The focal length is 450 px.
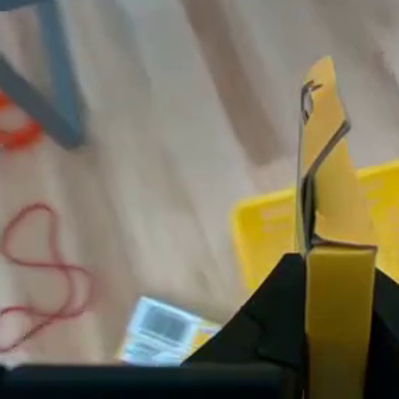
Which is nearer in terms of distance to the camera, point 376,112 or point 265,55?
point 376,112

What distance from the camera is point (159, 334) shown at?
0.291 m

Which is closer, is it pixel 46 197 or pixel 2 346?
pixel 2 346

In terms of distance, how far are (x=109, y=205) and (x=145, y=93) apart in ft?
0.292

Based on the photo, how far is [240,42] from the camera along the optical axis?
35.4 cm

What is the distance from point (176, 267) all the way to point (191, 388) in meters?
0.279

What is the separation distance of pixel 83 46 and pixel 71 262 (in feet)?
0.554

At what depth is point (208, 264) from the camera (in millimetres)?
309

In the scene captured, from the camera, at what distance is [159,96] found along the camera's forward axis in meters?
0.350

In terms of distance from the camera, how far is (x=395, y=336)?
6.2cm

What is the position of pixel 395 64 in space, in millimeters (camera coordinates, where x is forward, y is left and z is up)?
(329, -151, 104)

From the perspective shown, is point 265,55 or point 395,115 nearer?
point 395,115

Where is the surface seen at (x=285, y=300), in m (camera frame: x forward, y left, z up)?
(0.077, -0.015, -0.017)

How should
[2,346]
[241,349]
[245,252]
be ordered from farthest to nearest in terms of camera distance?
[2,346], [245,252], [241,349]

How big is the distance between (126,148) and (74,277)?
96mm

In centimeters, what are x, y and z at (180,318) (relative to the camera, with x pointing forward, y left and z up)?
(29.1, 1.1, -7.5)

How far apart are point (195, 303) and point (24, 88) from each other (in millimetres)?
163

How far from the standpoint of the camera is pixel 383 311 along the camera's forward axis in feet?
0.230

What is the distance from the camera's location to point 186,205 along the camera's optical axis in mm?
323

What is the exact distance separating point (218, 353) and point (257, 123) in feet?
0.934

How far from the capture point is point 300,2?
0.357m

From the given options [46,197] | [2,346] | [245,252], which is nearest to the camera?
[245,252]

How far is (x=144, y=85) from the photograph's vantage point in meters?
0.355
